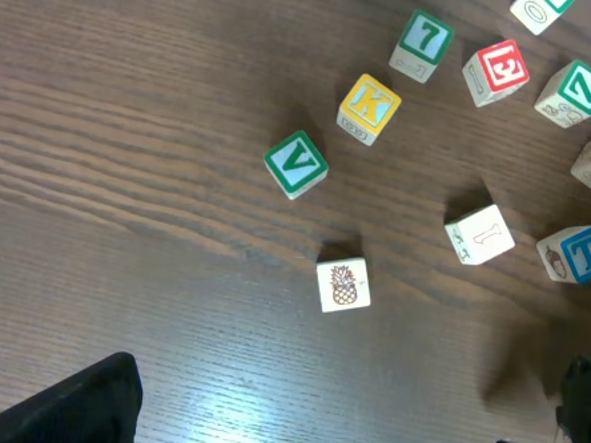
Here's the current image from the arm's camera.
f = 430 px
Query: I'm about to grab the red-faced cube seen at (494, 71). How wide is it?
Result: 3.8 cm
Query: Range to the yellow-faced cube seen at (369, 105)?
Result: 27.5 cm
